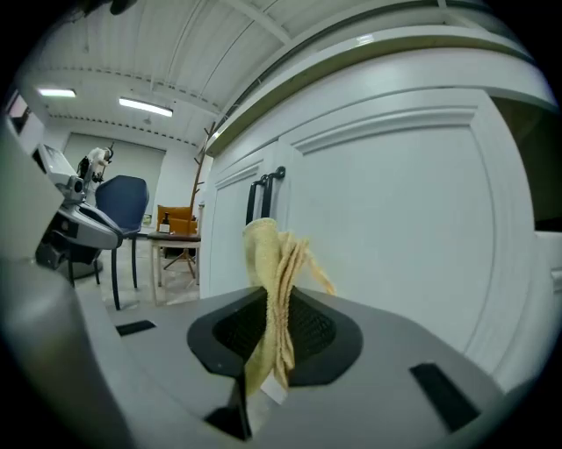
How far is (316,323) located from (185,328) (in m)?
0.07

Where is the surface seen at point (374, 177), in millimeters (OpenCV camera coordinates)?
(85, -40, 104)

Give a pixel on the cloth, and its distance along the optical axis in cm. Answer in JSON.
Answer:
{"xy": [276, 288], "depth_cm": 9.6}

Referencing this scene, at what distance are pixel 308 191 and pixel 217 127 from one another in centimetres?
363.9

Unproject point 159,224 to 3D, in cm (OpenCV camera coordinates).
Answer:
(-166.6, 4.1, 144.7)

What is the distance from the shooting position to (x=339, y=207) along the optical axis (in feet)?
0.41

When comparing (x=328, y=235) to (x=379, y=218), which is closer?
(x=379, y=218)

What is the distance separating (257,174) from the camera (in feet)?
0.75

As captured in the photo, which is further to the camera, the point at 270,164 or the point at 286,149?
the point at 270,164

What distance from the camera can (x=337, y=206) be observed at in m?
0.13

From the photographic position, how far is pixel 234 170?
11.55 inches

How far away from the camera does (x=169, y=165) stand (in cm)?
303.2

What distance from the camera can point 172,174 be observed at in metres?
3.12

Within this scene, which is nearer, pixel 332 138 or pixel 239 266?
pixel 332 138

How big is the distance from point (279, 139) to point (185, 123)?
412.1 centimetres

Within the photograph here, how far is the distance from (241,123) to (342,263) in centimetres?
35.6

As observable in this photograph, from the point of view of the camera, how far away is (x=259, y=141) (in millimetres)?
235

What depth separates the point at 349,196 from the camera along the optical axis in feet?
0.39
